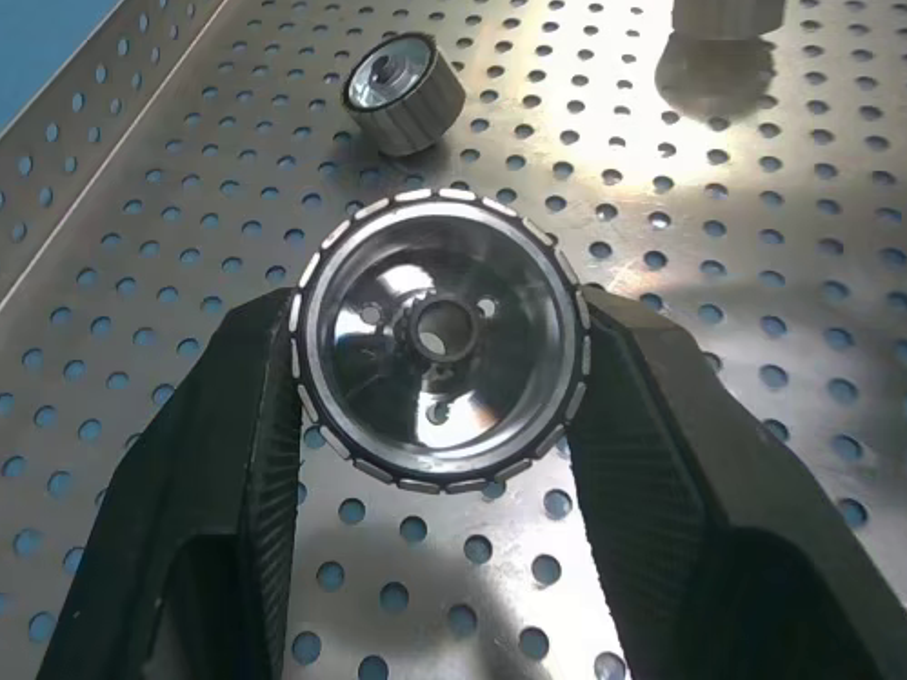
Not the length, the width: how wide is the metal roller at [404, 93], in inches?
1.3 in
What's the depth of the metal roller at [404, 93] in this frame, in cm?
21.6 cm
